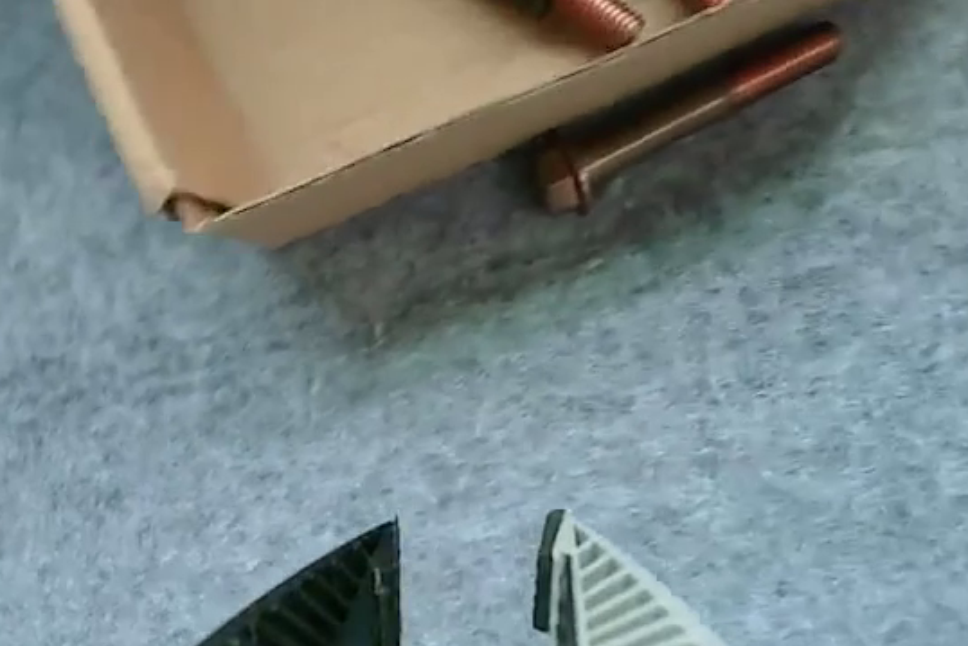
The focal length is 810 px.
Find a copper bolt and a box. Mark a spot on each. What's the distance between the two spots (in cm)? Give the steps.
Copper bolt: at (571, 170), depth ≈ 17.2 cm
Box: at (270, 116), depth ≈ 18.3 cm
Offset in the image plane ≈ 6.7 cm
Depth offset = 18.3 − 17.2 = 1.1 cm
Total distance = √(offset in the image plane² + depth offset²) = √(6.7² + 1.1²) = 6.8 cm
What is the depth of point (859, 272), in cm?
18.1
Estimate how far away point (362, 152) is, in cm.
18.3
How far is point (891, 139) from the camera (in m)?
0.176
